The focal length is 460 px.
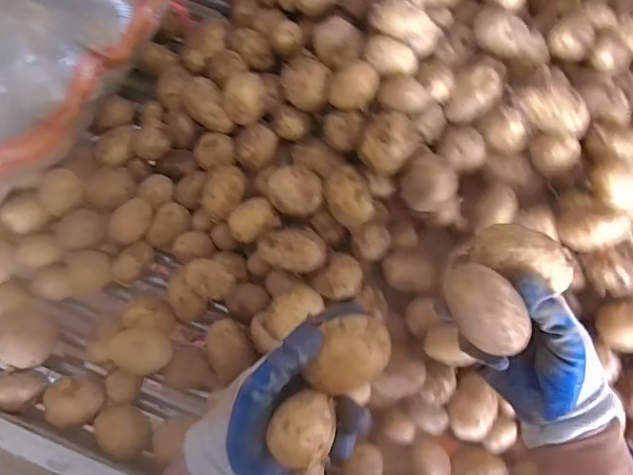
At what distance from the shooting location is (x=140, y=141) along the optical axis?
0.591 metres

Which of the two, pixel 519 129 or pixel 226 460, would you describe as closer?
pixel 226 460

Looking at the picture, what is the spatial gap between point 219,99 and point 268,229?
0.568 ft

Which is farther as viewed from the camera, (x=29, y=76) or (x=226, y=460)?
(x=29, y=76)

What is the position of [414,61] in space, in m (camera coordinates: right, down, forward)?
(0.111, -0.200, 0.526)

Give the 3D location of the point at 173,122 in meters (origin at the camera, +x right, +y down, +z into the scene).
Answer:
(-0.190, -0.153, 0.615)

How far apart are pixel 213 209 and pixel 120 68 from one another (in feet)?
0.731

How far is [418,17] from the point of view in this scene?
51.7 centimetres

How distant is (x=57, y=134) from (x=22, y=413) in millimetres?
317

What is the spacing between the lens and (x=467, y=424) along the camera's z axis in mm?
489

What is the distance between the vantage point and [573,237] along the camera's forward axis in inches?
18.99

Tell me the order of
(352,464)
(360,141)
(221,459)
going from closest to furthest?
(221,459) → (352,464) → (360,141)

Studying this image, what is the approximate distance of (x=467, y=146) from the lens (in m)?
0.554

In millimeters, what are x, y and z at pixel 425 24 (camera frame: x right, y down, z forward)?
(123, -241, 524)

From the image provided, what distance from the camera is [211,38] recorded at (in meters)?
0.632

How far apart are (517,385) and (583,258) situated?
205mm

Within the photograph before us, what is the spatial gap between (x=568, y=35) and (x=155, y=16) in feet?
1.753

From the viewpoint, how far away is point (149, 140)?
0.589m

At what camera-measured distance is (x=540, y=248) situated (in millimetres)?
348

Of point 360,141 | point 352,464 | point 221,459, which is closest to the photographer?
point 221,459

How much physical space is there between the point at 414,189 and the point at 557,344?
235 millimetres

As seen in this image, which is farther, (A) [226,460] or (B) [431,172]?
(B) [431,172]

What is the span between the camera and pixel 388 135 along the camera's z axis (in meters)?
0.501
